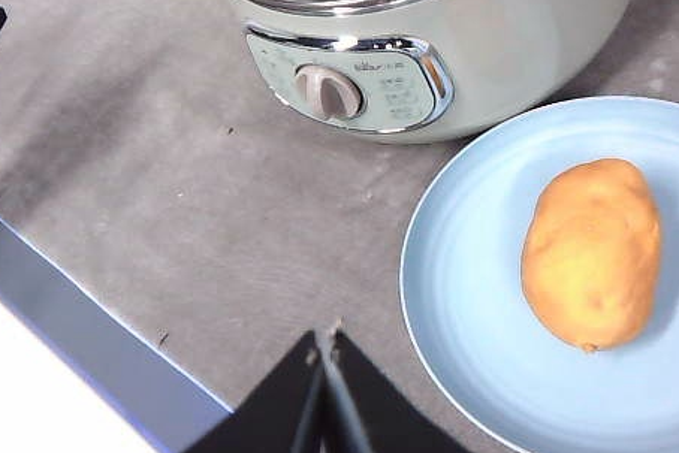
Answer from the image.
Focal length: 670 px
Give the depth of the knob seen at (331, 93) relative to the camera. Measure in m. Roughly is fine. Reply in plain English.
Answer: The depth of the knob seen at (331, 93) is 0.36 m.
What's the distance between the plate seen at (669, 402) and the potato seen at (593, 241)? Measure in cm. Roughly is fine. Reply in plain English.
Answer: The real-world distance between the plate seen at (669, 402) and the potato seen at (593, 241) is approximately 9 cm.
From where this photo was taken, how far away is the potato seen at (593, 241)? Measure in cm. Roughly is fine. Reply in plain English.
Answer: In camera coordinates, the potato seen at (593, 241) has a depth of 30 cm.
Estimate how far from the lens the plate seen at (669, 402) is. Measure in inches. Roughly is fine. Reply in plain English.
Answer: In this image, the depth of the plate seen at (669, 402) is roughly 12 in.
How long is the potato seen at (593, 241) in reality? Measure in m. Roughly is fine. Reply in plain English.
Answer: The longest visible dimension of the potato seen at (593, 241) is 0.09 m.
